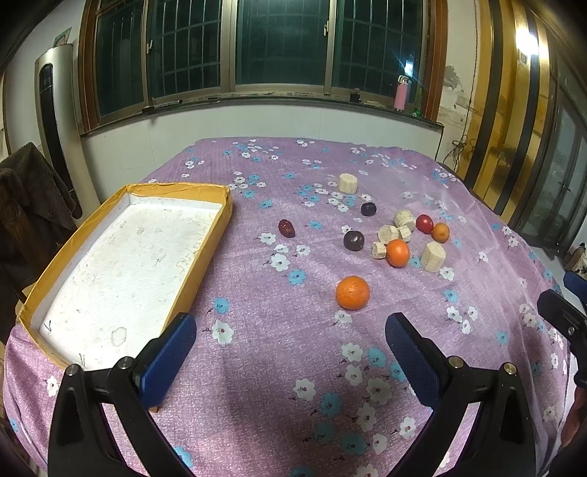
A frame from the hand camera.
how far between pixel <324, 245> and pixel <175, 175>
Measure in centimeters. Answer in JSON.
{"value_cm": 37.7}

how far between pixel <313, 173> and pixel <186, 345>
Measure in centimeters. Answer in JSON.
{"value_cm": 42.7}

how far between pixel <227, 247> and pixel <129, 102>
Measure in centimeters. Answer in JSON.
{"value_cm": 172.0}

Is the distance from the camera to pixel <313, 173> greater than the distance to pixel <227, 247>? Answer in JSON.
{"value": true}

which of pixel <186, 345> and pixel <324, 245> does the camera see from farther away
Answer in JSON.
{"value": "pixel <324, 245>"}

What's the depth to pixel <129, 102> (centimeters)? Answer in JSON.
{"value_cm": 107.3}

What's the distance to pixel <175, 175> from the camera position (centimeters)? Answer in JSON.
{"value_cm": 44.4}

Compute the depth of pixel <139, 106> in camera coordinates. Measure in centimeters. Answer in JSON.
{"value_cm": 107.9}

